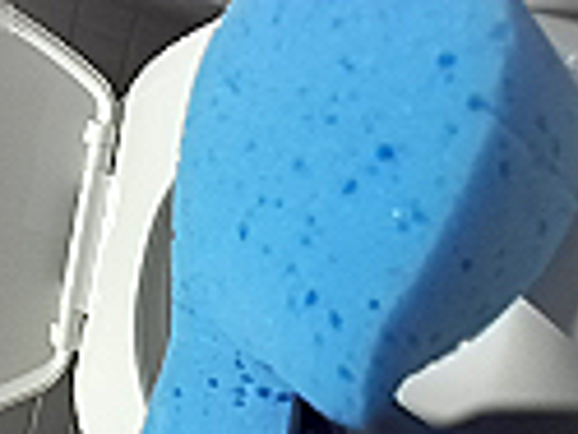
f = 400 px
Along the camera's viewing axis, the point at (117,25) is 0.65 m out.
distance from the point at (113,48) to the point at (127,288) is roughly 0.49 m
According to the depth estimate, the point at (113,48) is 0.65 m from the camera.
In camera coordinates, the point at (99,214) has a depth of 0.35 m.
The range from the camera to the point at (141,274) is 0.32 m.
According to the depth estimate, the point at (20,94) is 0.32 m from the camera.
